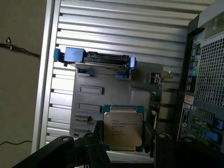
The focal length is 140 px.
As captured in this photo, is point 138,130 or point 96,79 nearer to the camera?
point 138,130

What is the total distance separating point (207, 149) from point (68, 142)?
0.288 ft

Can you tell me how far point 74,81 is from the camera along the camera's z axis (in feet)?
1.150

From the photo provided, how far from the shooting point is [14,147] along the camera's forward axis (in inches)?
48.54

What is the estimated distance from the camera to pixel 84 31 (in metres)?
0.347

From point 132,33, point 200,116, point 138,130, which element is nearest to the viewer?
point 138,130

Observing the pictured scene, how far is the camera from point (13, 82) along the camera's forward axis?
1.213 metres

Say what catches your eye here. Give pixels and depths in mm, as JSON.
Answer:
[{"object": "cpu", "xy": [122, 129], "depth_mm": 135}]

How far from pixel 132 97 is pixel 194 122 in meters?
0.164

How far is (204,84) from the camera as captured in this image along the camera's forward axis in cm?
25.4

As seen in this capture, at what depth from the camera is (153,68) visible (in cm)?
33.8

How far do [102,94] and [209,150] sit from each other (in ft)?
0.895

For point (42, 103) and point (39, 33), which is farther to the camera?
point (39, 33)

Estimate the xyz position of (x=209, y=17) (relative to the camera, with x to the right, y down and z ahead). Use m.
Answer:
(0.175, -0.122, 0.243)

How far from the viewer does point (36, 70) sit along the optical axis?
1189mm

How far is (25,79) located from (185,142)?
1.380 m

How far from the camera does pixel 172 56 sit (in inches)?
13.33

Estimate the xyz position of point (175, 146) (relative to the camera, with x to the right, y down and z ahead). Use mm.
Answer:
(44, 42, 93)
